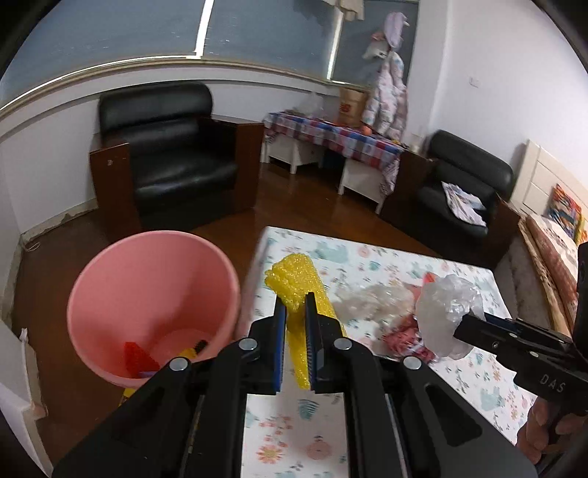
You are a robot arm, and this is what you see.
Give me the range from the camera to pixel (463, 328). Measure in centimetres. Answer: 10.9 centimetres.
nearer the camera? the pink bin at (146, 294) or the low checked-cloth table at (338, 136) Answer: The pink bin.
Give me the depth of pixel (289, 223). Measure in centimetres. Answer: 135.1 centimetres.
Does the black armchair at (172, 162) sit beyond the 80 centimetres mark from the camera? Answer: Yes.
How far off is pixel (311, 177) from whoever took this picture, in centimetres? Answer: 203.6 centimetres.
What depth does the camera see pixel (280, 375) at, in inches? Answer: 2.8 inches.
